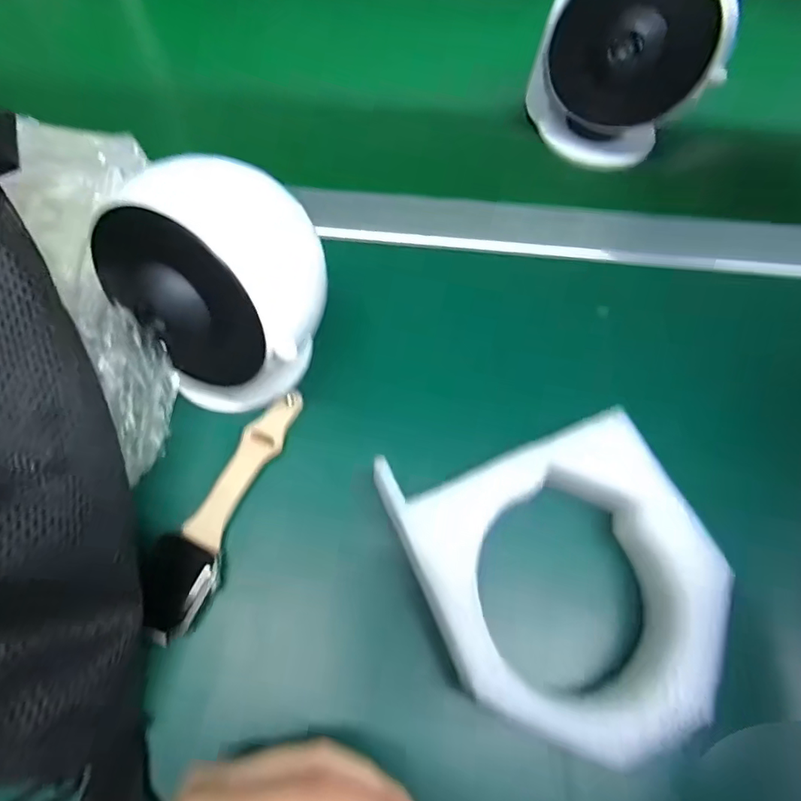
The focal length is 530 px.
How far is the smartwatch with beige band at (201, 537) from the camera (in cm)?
26.6
